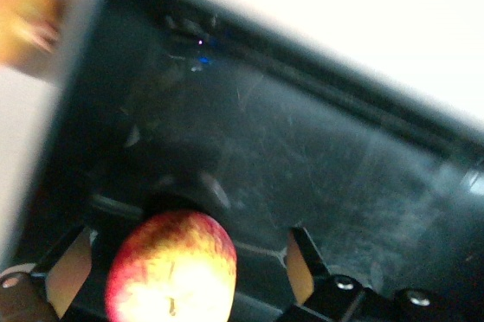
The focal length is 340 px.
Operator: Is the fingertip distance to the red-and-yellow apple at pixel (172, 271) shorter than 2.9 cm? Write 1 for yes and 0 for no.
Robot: 1
